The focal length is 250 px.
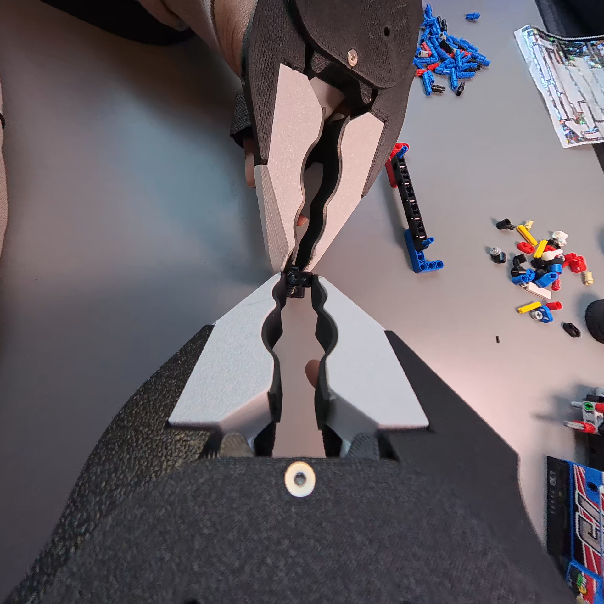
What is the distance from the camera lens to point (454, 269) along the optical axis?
0.724 ft

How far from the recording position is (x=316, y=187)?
17.1 centimetres

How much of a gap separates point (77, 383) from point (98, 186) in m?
0.129

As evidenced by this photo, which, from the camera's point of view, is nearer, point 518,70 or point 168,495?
point 168,495

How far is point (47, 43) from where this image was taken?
18.6 cm

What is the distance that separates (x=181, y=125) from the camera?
0.640 ft

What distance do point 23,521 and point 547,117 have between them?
0.560 meters

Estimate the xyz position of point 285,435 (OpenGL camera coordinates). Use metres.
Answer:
(-0.011, -0.087, -0.165)

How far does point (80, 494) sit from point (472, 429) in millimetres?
88

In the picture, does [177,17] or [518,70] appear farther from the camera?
[518,70]

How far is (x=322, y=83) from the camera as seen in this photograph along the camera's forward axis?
5.32 inches

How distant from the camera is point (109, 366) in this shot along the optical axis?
0.501 feet

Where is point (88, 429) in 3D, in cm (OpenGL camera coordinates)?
(-12.2, -7.3, -14.4)

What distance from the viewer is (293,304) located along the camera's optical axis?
0.185m

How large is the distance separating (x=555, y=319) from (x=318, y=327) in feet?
0.831

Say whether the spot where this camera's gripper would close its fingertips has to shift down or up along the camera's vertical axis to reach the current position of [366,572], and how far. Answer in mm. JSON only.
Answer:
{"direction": "down", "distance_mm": 56}

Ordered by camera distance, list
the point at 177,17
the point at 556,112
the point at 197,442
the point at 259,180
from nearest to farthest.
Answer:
the point at 197,442
the point at 259,180
the point at 177,17
the point at 556,112

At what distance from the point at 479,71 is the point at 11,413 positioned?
499 mm

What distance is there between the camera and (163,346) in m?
0.161

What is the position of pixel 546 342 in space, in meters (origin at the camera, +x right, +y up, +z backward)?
(0.217, -0.036, -0.225)

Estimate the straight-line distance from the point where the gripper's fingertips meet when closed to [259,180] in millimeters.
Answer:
57

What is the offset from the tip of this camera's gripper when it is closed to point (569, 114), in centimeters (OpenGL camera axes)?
(31.1, 20.4, -14.2)

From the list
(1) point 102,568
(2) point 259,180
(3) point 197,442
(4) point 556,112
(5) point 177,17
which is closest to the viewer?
(1) point 102,568

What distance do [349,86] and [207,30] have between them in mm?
107

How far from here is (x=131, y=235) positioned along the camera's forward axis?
0.562 feet

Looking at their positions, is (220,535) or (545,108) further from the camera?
(545,108)

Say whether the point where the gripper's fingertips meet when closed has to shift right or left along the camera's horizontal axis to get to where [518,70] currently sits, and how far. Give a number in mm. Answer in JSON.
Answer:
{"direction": "right", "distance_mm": 255}
